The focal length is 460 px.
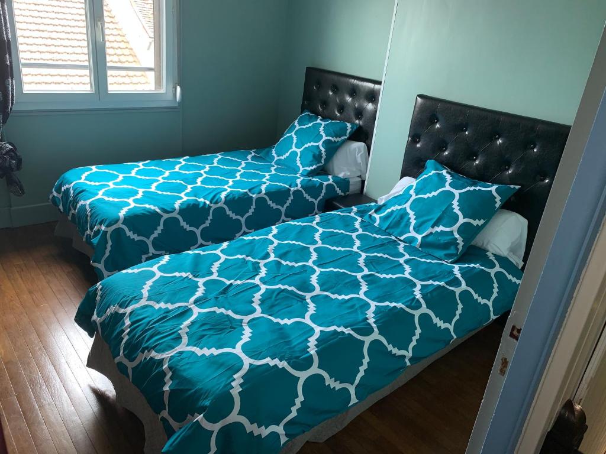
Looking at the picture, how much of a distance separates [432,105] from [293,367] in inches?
72.5

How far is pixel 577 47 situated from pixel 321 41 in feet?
6.31

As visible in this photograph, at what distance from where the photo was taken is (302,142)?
3.33 meters

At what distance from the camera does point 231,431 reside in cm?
134

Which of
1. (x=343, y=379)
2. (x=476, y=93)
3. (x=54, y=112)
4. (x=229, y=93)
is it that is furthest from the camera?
(x=229, y=93)

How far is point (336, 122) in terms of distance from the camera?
3.30 meters

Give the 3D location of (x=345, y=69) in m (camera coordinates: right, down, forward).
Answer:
(0.32, -1.17, 3.40)

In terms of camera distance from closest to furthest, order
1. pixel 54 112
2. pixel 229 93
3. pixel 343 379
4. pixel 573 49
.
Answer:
1. pixel 343 379
2. pixel 573 49
3. pixel 54 112
4. pixel 229 93

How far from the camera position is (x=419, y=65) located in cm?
275

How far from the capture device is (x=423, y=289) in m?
1.99

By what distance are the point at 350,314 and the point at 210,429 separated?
0.68 metres

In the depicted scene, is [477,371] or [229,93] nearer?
[477,371]

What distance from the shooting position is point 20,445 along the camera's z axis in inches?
65.0

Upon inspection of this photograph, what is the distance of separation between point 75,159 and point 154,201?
3.68 ft

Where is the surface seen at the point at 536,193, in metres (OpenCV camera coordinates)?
(1.19, -0.17, 2.33)

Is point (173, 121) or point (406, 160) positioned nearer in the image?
point (406, 160)

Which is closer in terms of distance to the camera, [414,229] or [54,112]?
[414,229]

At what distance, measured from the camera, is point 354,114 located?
3.31 m

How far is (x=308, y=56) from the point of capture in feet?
12.1

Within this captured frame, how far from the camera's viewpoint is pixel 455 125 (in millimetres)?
2598

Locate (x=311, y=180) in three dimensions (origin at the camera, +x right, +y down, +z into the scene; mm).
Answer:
(58, -313, 3076)

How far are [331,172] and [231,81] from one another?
4.00ft

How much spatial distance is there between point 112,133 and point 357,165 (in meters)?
1.82
